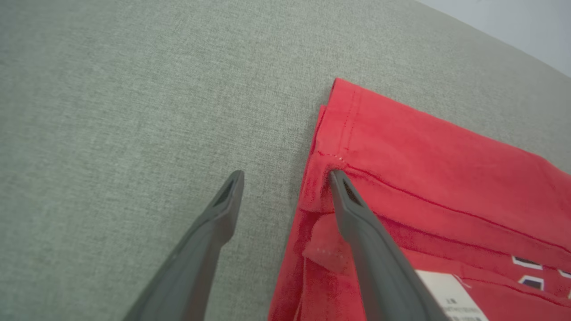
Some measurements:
depth at the surface at 71,183 - 9.6 centimeters
distance between the surface at 281,155 and the surface at 191,192 - 4.9 centimeters
the surface at 253,153 z distance from camera - 11.7 centimeters
depth excess of the surface at 319,74 over the surface at 191,192 - 4.4 centimeters
more distant: the surface at 428,186 or the surface at 309,301 - the surface at 428,186
the surface at 281,155 range from camera - 12.0 centimeters
the surface at 428,186–the surface at 309,301 distance - 8.3 centimeters
the surface at 319,74 to the surface at 253,153 straight line - 7.4 centimeters
